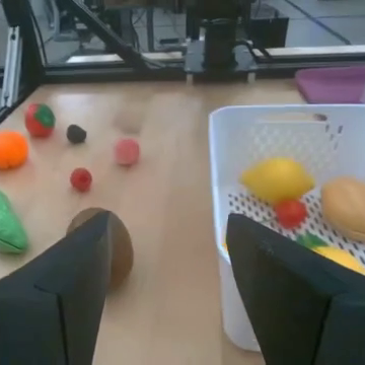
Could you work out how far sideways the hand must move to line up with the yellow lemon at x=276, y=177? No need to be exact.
right: 11 cm

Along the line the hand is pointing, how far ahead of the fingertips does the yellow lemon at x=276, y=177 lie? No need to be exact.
18 cm

